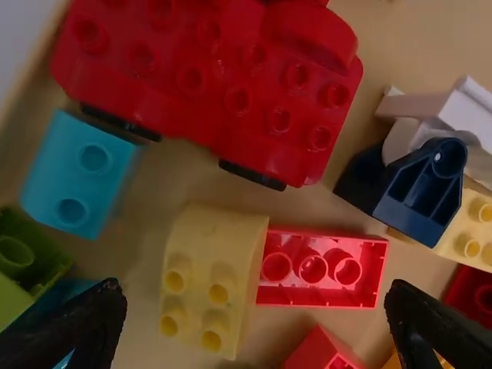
**Give me the range from the camera to the yellow block @ 207,280. No need to be exact.**
102 millimetres

**For alignment with the yellow block @ 207,280, would you move the gripper left or right?**
left

